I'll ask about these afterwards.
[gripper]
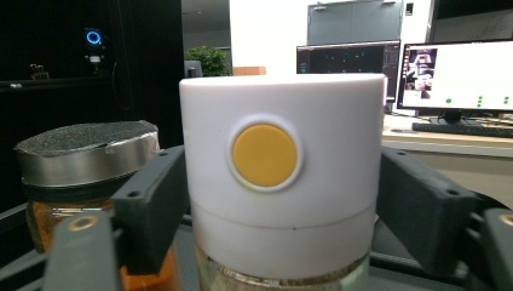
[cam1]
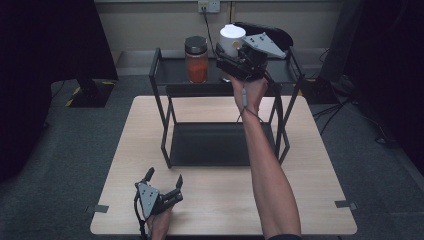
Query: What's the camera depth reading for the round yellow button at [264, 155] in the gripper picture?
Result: 0.061 m.
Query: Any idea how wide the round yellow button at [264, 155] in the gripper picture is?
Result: 0.015 m.
